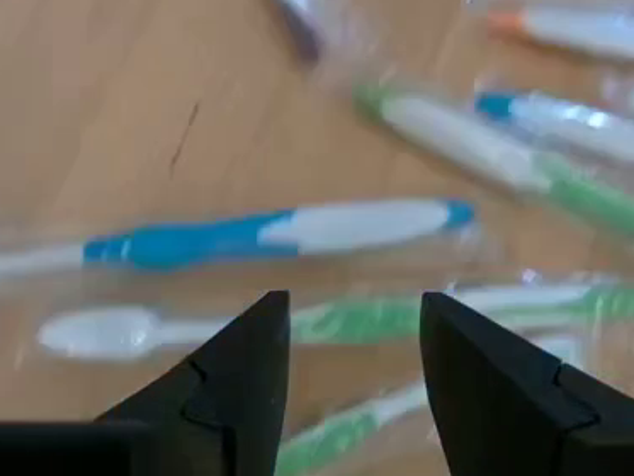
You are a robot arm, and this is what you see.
How much distance separates the camera from the spot at 130,118, in cm? No need to be exact. Number only. 17
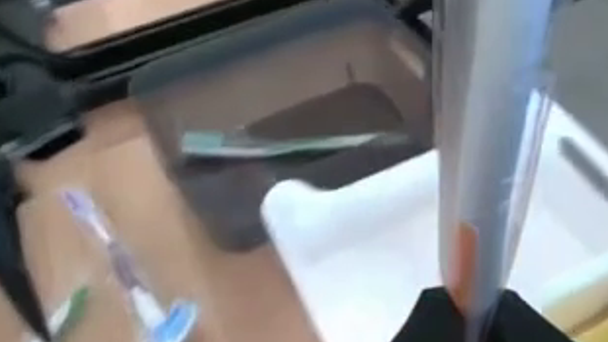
How much distance separates the camera from the spot at 253,45, in cm? No need to be exact. Number only. 56
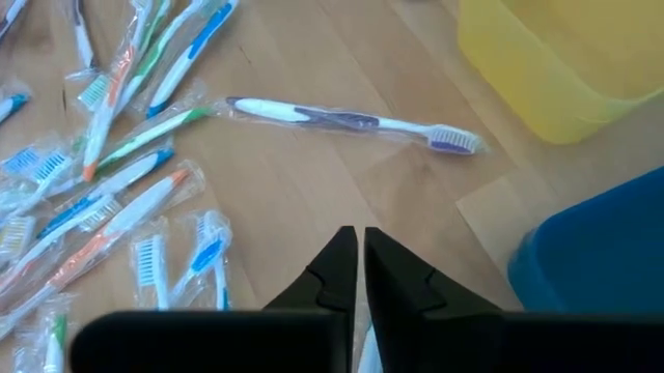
How much distance separates the camera from the spot at 120,180, in cm? No need to be exact. Number only. 25
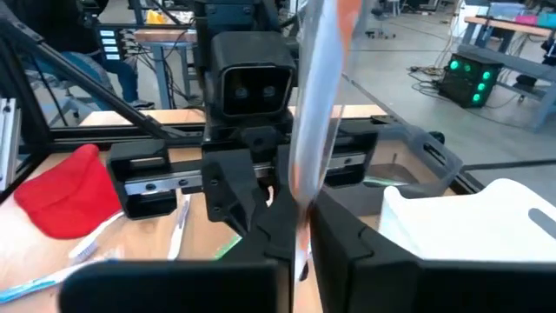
How much distance separates the camera from the spot at 512,145, in cm? No need to be exact. Number only. 240
